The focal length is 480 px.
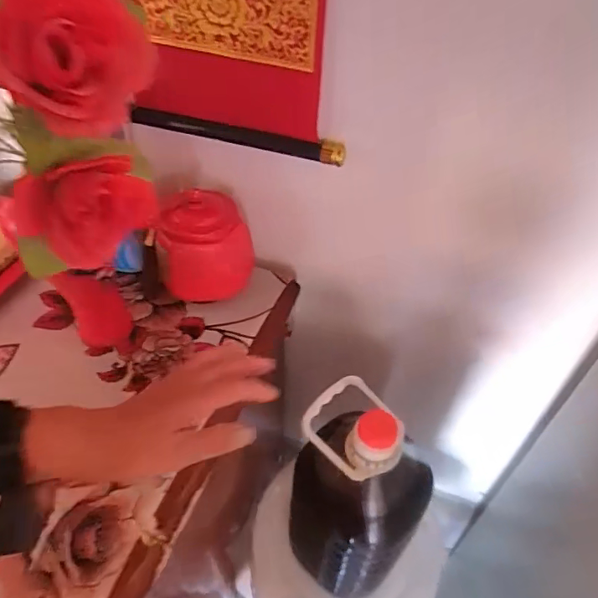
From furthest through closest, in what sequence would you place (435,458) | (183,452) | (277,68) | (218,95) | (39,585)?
(435,458) → (218,95) → (277,68) → (39,585) → (183,452)

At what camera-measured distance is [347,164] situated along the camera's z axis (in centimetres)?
51.8

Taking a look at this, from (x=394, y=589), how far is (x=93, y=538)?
1.418ft

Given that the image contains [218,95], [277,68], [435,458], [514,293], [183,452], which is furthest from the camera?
[435,458]

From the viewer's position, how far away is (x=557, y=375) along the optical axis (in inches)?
24.66

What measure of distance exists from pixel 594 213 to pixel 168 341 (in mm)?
483

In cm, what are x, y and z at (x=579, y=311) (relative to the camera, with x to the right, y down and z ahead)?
(32.5, 1.5, 55.0)

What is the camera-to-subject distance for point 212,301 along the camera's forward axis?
59.4 cm

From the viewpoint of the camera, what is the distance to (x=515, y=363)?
0.633 m

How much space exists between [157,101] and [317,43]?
0.227 meters

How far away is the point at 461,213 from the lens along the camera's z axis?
537 millimetres

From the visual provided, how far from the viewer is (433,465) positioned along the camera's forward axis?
867 millimetres

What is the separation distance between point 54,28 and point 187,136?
0.375 meters

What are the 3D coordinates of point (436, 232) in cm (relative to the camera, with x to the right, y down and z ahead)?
(16.2, -7.8, 56.0)

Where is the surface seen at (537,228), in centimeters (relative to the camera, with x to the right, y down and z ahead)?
(26.3, -7.8, 52.3)

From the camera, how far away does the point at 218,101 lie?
527 millimetres

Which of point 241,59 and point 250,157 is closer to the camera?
point 241,59

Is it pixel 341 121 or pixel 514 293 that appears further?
pixel 514 293

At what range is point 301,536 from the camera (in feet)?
2.176

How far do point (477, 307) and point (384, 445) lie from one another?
0.230 meters

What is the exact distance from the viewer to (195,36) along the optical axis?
46.8 centimetres

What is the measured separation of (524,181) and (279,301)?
306mm

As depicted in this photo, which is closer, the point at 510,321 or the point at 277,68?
the point at 277,68
